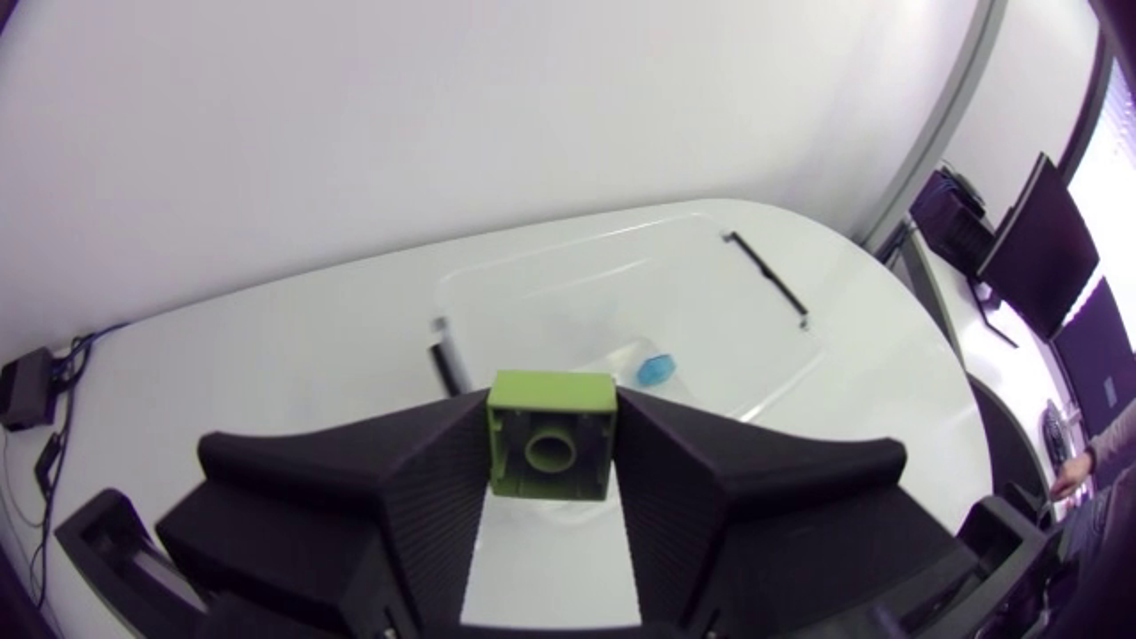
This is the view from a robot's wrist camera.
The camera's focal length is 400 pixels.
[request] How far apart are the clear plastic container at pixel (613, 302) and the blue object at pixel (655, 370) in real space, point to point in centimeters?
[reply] 12.1 cm
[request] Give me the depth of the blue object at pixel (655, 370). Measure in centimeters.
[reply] 41.9 cm
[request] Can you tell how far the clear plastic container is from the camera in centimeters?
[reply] 51.2 cm
